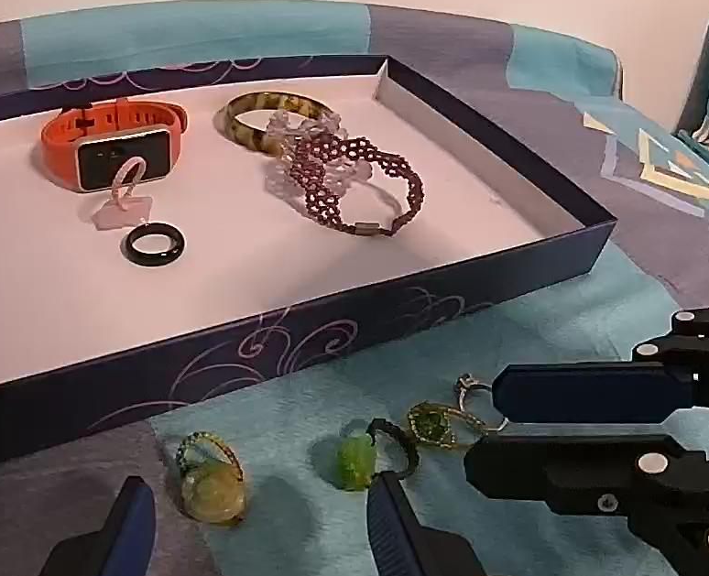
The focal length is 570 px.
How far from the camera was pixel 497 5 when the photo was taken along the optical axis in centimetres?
48.4

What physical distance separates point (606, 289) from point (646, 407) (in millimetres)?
117

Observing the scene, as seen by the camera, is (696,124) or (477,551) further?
(696,124)

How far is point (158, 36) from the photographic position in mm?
326

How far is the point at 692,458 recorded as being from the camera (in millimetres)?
107

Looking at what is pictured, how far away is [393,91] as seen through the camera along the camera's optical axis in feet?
1.137

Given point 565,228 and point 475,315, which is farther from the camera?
point 565,228

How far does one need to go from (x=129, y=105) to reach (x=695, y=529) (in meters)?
0.282

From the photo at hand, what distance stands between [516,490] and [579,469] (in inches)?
0.72

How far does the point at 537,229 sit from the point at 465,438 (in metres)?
0.144

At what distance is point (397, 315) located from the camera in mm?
184

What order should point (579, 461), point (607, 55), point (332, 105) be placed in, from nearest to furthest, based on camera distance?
point (579, 461)
point (332, 105)
point (607, 55)

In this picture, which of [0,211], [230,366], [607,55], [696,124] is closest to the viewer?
[230,366]

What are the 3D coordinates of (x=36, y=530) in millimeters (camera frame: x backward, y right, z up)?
(-115, -79, -61)

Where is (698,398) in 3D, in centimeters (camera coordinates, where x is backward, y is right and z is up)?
(-14.6, 10.6, -3.0)

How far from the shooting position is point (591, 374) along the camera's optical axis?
151mm

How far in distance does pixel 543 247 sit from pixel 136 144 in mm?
170

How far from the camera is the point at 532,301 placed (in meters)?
0.231

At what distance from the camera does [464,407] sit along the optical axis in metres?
0.181

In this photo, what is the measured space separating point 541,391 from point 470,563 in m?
0.082

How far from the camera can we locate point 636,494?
0.360 ft

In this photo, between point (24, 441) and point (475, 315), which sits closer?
point (24, 441)

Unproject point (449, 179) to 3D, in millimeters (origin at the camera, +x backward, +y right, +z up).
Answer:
(-295, 51, 58)
